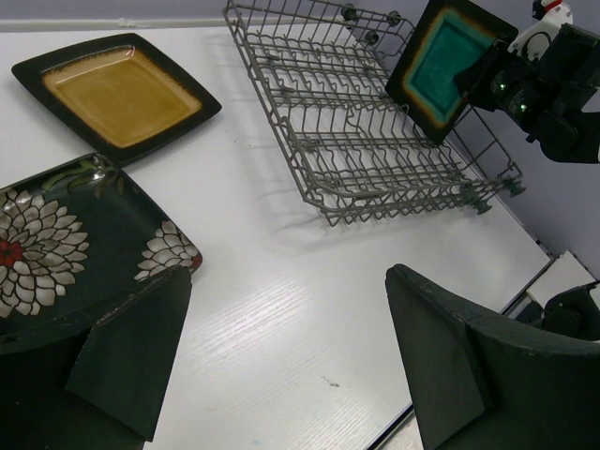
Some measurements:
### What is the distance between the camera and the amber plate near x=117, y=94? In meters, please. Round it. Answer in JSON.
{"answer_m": 0.50}

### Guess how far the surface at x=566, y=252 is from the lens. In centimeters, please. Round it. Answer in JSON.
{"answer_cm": 71}

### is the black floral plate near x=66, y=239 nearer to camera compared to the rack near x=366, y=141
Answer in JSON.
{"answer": true}

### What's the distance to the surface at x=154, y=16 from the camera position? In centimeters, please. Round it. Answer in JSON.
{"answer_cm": 63}

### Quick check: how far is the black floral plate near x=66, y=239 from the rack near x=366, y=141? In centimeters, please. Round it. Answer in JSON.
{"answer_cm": 49}

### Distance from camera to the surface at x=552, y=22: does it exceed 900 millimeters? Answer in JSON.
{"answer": false}

